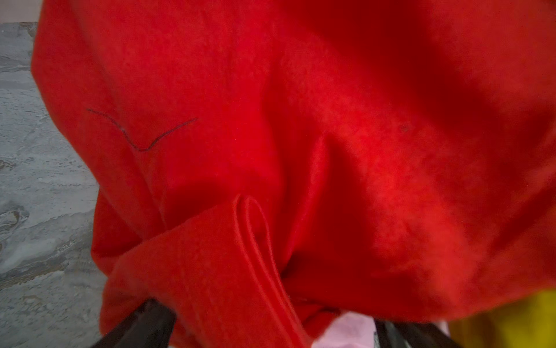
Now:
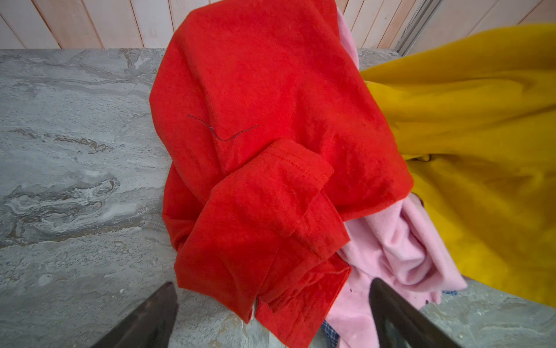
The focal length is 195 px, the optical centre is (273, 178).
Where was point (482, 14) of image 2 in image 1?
out of view
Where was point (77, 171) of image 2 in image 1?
out of view
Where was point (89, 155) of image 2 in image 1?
out of view
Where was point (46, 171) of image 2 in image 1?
out of view
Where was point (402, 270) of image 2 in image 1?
hidden
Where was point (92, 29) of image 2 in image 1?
out of view
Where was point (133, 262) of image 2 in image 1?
[54, 322]
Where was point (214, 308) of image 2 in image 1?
out of view
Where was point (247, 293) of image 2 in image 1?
out of view
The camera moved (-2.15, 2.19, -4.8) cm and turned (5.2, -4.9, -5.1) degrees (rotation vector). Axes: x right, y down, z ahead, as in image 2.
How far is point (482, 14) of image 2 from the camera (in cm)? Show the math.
In image 1: out of view, so can't triangulate
Depth ≈ 50.1 cm
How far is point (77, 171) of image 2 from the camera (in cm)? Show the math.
In image 1: out of view, so can't triangulate
Depth ≈ 24.4 cm
